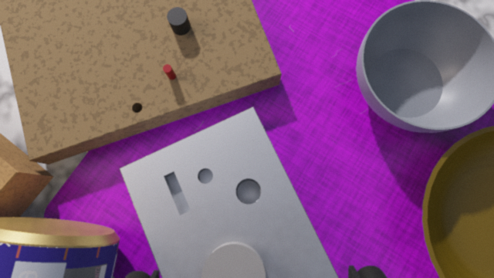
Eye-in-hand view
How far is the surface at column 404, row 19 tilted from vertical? approx. 19 degrees
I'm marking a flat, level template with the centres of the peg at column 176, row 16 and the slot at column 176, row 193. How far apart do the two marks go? approx. 11.7 cm
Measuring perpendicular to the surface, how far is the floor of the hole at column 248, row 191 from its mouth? approx. 2.0 cm
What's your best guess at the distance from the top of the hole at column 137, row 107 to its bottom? approx. 1.2 cm
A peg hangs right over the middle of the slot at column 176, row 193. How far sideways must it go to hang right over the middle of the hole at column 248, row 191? approx. 4.3 cm
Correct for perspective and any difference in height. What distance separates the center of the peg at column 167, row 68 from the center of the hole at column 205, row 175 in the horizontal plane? approx. 7.5 cm
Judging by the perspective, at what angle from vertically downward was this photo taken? approx. 12 degrees
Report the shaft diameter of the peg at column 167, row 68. approx. 0.6 cm
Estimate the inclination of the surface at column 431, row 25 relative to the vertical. approx. 24 degrees
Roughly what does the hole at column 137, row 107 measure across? approx. 0.7 cm
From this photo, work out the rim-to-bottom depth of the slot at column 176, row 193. approx. 0.8 cm
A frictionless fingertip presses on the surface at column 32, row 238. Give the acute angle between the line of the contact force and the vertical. approx. 49 degrees
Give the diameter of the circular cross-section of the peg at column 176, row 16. approx. 1.4 cm
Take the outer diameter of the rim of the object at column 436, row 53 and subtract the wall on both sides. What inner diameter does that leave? approx. 8.5 cm
